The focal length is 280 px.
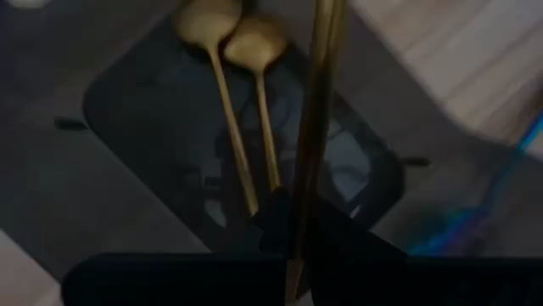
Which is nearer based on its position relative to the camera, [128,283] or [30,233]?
[128,283]

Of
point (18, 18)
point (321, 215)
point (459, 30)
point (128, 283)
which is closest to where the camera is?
point (128, 283)

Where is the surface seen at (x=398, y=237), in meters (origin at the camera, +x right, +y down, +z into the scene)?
(0.079, 0.052, 0.173)

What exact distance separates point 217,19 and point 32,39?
10.3cm

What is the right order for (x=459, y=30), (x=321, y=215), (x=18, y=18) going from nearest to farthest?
(x=321, y=215) → (x=18, y=18) → (x=459, y=30)

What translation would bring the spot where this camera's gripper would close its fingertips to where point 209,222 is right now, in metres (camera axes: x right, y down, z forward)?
(-0.047, 0.020, 0.050)

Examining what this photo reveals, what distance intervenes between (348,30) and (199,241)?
15.5cm

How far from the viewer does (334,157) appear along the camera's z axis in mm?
168

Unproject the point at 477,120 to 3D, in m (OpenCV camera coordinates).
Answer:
(0.133, -0.023, 0.178)

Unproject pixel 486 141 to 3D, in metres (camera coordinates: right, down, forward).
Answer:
(0.140, -0.009, 0.178)

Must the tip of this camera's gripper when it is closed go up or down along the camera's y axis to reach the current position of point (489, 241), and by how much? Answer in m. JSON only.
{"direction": "down", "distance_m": 0.038}

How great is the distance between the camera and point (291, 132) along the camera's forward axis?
0.164 m

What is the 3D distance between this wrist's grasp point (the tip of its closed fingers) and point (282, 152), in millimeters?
58

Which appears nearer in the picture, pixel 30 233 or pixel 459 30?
pixel 30 233

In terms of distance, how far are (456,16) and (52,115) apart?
25.1 centimetres

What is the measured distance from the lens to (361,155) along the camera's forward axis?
0.557ft

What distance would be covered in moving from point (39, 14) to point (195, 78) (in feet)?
0.297

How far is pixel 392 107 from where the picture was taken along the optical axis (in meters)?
0.172

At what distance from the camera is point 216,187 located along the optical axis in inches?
6.30

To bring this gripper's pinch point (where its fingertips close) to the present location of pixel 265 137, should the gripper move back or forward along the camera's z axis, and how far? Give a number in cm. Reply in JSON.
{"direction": "forward", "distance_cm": 4.8}

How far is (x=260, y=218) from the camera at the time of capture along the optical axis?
0.076 meters

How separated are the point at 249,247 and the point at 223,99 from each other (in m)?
0.106

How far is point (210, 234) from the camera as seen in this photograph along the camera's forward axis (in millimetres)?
159

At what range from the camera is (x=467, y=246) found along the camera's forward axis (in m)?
0.178

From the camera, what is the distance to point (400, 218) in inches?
6.82

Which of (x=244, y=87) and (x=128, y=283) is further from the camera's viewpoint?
(x=244, y=87)

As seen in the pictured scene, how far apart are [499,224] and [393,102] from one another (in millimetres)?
109
